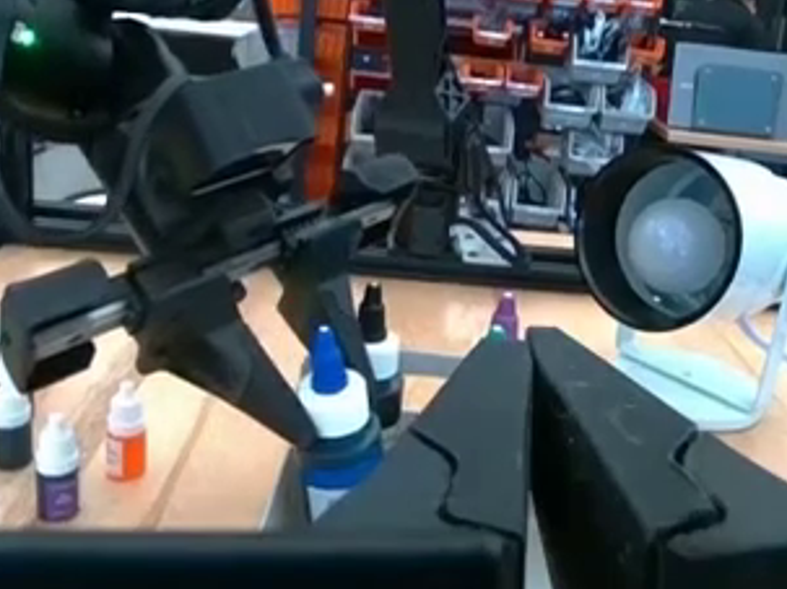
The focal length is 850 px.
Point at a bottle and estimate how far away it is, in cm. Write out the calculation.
Position in the image: (123, 429)
Opposite edges: (125, 382), (125, 481)
Size in the image = 481 - 382 = 99 px
Real size ≈ 4.8 cm
Depth = focal length · real size / size in the image = 850 · 4.8 / 99 = 41.2 cm
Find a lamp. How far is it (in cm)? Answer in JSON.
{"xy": [702, 232], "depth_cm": 50.2}
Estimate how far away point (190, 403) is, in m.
0.494
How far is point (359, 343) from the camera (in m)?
0.349
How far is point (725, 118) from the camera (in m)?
2.292
